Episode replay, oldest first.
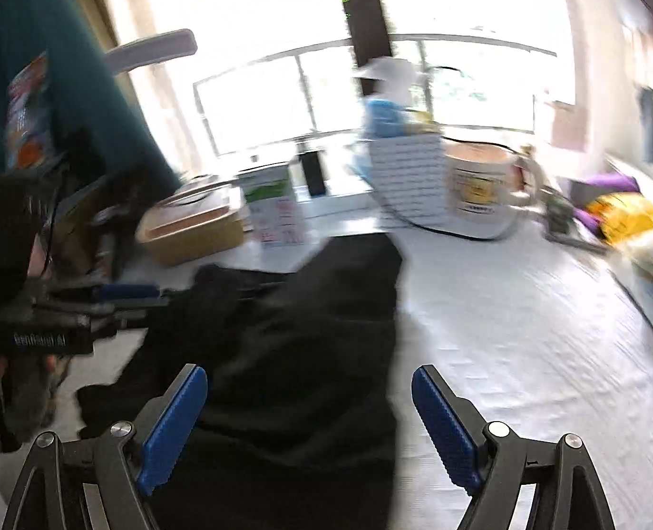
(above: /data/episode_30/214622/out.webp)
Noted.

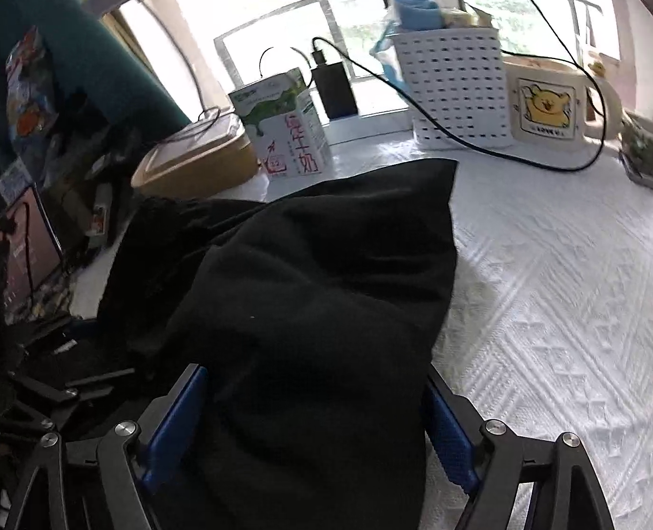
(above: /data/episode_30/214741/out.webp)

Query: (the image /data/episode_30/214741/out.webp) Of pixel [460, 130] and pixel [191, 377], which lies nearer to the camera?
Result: pixel [191, 377]
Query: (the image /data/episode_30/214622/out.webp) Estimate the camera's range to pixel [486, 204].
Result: 312 mm
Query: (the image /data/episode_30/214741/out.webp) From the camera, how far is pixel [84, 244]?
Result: 329 mm
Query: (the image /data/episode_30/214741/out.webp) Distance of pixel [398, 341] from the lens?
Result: 101 mm
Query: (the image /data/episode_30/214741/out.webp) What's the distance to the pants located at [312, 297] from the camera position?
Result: 113 mm
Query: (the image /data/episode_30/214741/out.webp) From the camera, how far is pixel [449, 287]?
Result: 126 mm
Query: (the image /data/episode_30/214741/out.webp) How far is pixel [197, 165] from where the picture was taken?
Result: 281 mm
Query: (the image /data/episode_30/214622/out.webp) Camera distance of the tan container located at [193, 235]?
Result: 360 mm
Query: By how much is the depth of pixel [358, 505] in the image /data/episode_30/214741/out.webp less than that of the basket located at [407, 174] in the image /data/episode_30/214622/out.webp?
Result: 236 mm
